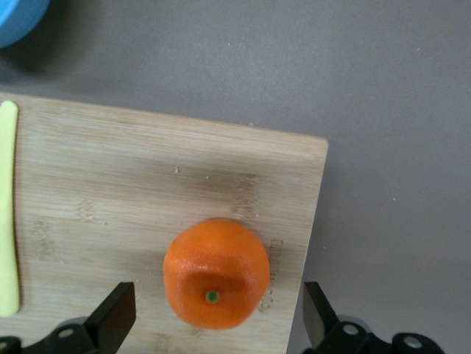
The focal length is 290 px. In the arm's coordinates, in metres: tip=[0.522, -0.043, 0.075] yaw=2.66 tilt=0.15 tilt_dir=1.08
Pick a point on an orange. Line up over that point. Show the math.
Orange: pixel (215, 273)
Spot straight below the gripper: (220, 279)
Offset right in the image ≈ -0.004 m
Offset up in the image ≈ 0.003 m
Image right, in the arm's axes = (cos(yaw), sin(yaw)) = (cos(2.66), sin(2.66)) = (-0.886, 0.463)
Image up, in the arm's axes = (-sin(yaw), cos(yaw)) = (-0.463, -0.886)
Move = offset right · image right + offset up · image up = -0.004 · (-0.886, 0.463) + 0.003 · (-0.463, -0.886) = (0.002, -0.005) m
Goal = tip + move = (0.522, -0.043) + (0.002, -0.005) = (0.524, -0.048) m
Length of the move = √(0.002² + (-0.005)²) = 0.005 m
Lined up before moving (within 0.02 m)? 0.005 < 0.02, so yes
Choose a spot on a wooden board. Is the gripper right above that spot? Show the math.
Wooden board: pixel (147, 192)
Spot straight below the gripper: (220, 279)
Offset right in the image ≈ -0.058 m
Offset up in the image ≈ 0.041 m
Image right, in the arm's axes = (cos(yaw), sin(yaw)) = (cos(2.66), sin(2.66)) = (-0.886, 0.463)
Image up, in the arm's axes = (-sin(yaw), cos(yaw)) = (-0.463, -0.886)
Move = offset right · image right + offset up · image up = -0.058 · (-0.886, 0.463) + 0.041 · (-0.463, -0.886) = (0.032, -0.063) m
Goal = tip + move = (0.522, -0.043) + (0.032, -0.063) = (0.554, -0.106) m
Length of the move = √(0.032² + (-0.063)²) = 0.071 m
Lined up (within 0.02 m)? 0.071 ≥ 0.02, so no
